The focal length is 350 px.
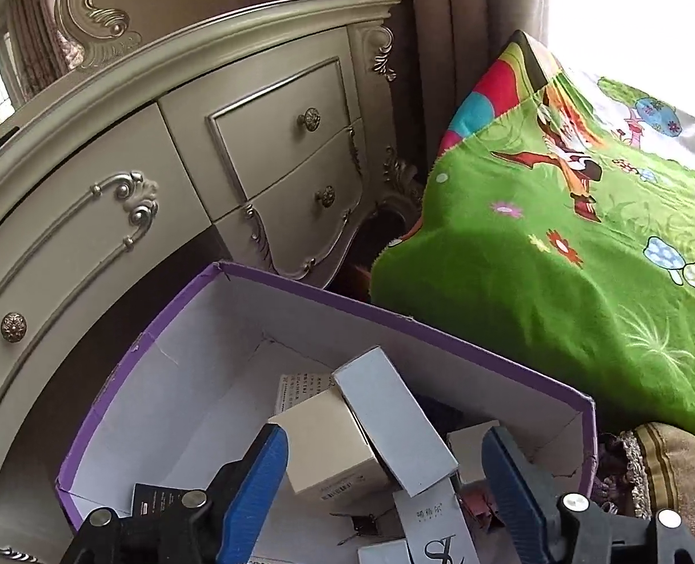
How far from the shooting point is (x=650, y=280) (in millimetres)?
197

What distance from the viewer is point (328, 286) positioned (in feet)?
1.76

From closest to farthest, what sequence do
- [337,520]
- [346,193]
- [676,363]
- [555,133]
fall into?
[676,363], [337,520], [555,133], [346,193]

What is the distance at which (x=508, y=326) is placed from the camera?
19.9 cm

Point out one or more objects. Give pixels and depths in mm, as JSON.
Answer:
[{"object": "purple box", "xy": [445, 341], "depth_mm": 196}]

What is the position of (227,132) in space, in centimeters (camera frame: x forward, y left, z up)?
(31.4, 12.0, 15.1)

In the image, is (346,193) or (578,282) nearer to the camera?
(578,282)

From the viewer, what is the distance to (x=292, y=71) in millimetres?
340

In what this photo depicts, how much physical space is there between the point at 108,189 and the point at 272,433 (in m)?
0.28

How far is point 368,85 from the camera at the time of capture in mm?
461

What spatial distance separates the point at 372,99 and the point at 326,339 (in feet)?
1.26

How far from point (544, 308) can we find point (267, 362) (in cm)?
26.0

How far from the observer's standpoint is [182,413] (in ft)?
0.94

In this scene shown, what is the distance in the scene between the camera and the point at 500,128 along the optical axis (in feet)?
1.02

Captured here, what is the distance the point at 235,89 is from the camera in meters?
0.30

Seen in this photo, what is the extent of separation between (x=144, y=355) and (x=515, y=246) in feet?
0.94

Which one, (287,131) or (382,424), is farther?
(287,131)

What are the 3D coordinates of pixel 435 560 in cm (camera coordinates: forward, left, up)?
(16.6, -5.3, -17.5)
